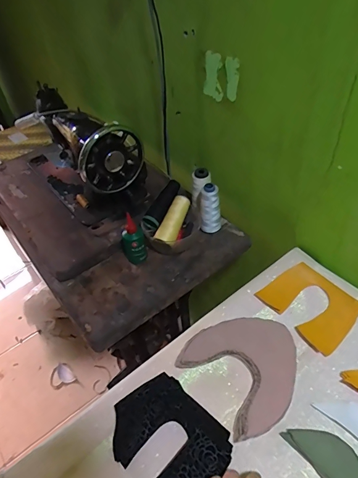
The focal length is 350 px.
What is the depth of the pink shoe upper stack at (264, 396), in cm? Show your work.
Opposite edges: (200, 330), (273, 425)
Real size ≈ 18.6 cm
Size in pixels = √((273 - 200)² + (425 - 330)²) = 120 px
Depth = focal length · real size / size in pixels = 350 · 18.6 / 120 = 54.3 cm
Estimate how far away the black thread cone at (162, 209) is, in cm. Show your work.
Opposite edges: (176, 181), (146, 230)
Real size ≈ 12.1 cm
Size in pixels = √((176 - 146)² + (230 - 181)²) = 57 px
Depth = focal length · real size / size in pixels = 350 · 12.1 / 57 = 74.3 cm
